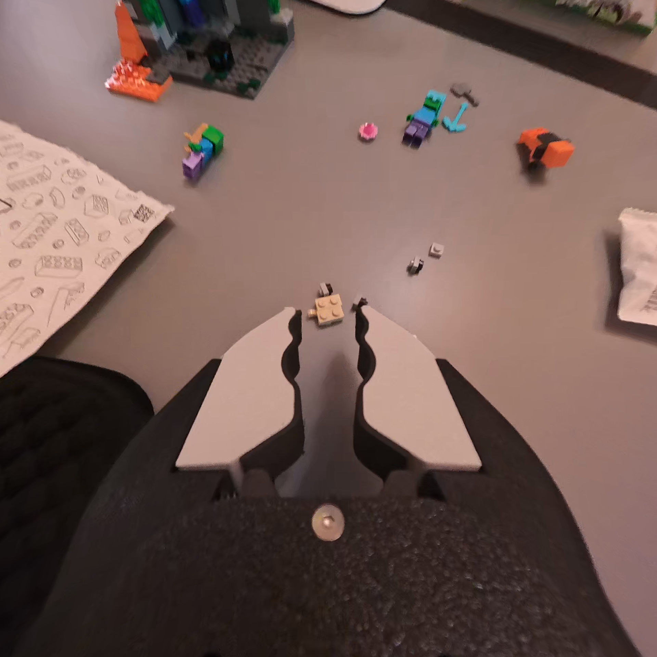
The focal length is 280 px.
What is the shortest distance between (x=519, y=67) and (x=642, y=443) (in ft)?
1.05

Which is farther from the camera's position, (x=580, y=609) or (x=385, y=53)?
(x=385, y=53)

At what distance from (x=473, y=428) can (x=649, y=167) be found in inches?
11.89

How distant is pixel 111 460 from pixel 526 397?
22.7 centimetres

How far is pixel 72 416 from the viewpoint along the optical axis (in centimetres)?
14.3

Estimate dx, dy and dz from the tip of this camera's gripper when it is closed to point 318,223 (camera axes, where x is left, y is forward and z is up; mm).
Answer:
(7, 58, 68)

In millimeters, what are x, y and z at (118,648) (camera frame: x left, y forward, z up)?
(28, 37, -43)

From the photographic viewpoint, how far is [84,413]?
144mm

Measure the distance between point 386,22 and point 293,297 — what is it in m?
0.31

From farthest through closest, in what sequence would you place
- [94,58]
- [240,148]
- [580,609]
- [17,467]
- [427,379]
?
1. [94,58]
2. [240,148]
3. [17,467]
4. [427,379]
5. [580,609]

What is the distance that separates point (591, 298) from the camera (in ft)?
0.60

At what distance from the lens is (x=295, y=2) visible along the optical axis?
28.7cm

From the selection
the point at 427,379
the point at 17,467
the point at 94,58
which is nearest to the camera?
the point at 427,379

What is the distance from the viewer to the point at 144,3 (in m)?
0.22

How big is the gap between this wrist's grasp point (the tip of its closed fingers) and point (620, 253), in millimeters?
215

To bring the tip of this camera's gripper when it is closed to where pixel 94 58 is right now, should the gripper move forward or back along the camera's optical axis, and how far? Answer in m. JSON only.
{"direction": "forward", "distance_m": 0.115}

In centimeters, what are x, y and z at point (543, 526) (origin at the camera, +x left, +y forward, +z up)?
(-4.1, 5.2, -3.8)

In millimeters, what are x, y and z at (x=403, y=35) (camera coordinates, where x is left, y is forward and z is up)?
(-74, 270, 287)

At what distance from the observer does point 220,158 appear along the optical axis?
8.69 inches

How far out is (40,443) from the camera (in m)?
0.14

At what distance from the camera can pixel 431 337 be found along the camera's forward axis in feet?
0.57

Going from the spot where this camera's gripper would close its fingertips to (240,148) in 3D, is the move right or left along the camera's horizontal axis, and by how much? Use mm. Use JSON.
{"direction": "left", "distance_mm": 71}

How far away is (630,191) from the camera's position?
0.21m

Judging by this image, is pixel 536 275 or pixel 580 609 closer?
pixel 580 609

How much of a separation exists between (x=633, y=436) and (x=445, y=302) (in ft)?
0.41

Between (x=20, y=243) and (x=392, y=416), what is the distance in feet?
0.86

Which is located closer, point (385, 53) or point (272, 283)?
point (272, 283)
